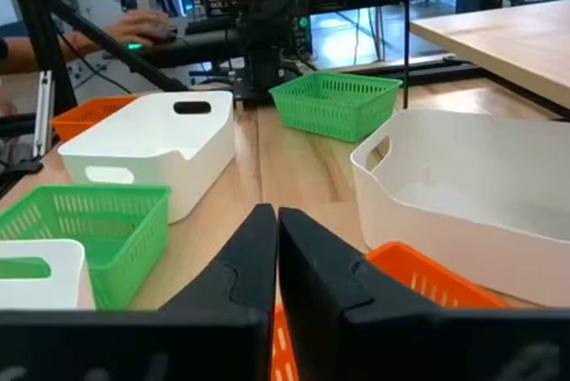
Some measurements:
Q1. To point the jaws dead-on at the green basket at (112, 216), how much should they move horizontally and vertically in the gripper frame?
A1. left 13.4 centimetres, down 15.3 centimetres

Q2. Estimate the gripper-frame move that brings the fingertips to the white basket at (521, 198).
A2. right 25.0 centimetres, down 12.8 centimetres, forward 25.6 centimetres

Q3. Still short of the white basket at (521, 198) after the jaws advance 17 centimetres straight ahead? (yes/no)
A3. yes

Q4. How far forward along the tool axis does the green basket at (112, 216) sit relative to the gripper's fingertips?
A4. ~26.5 centimetres

